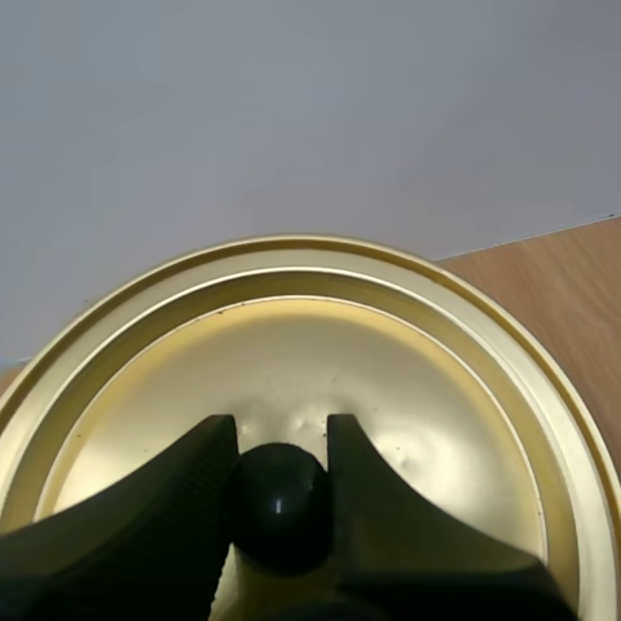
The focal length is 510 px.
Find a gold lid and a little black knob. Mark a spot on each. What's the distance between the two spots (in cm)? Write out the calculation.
Gold lid: pixel (303, 351), depth ≈ 16.0 cm
Little black knob: pixel (282, 511), depth ≈ 10.5 cm
Difference across the image ≈ 2.9 cm
Depth difference = 16.0 - 10.5 = 5.5 cm
Distance = √(difference across the image² + depth difference²) = √(2.9² + 5.5²) = 6.2 cm
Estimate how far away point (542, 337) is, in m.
0.277
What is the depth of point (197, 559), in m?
0.094
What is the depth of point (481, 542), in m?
0.061
